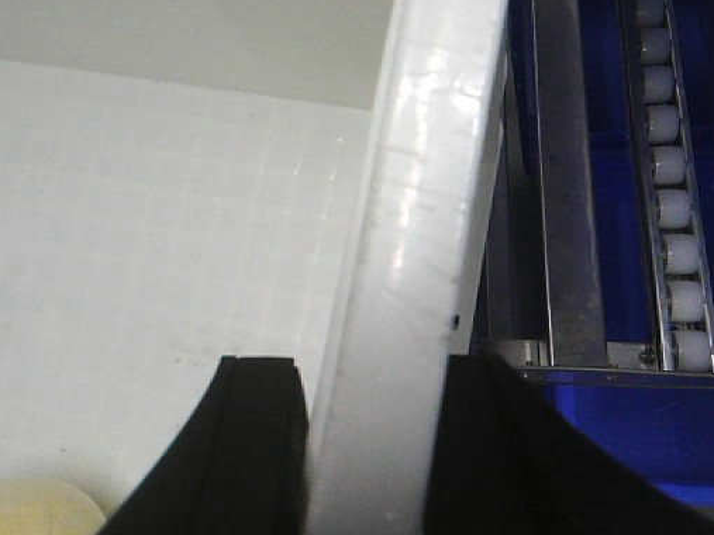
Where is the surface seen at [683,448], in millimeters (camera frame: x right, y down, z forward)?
(401, 221, 882)

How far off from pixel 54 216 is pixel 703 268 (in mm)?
407

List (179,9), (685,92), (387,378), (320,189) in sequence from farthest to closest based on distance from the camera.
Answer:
(685,92) > (320,189) > (179,9) > (387,378)

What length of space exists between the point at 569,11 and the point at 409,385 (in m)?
0.460

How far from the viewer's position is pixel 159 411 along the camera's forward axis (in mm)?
342

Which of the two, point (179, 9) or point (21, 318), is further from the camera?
point (21, 318)

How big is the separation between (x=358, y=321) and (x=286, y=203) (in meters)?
0.239

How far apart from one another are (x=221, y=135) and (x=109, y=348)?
0.363 ft

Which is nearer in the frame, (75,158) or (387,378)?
(387,378)

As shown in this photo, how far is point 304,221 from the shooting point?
31.7 cm

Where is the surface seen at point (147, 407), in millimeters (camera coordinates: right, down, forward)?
(-97, 65, 332)

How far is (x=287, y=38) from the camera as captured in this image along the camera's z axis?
26.7 cm

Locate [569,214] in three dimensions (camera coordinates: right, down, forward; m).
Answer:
(0.143, -0.036, 0.468)

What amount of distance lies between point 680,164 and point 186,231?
36.5cm

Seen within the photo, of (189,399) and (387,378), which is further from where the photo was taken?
(189,399)

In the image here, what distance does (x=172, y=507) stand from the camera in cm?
8.2

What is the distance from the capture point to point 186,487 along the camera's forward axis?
8.5 cm

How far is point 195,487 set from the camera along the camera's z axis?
85mm

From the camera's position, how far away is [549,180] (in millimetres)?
481

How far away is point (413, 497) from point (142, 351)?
10.13 inches

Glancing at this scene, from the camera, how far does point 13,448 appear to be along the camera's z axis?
36.2 cm

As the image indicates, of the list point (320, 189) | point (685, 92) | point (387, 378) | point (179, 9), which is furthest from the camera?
point (685, 92)

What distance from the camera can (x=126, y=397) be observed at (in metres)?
0.324
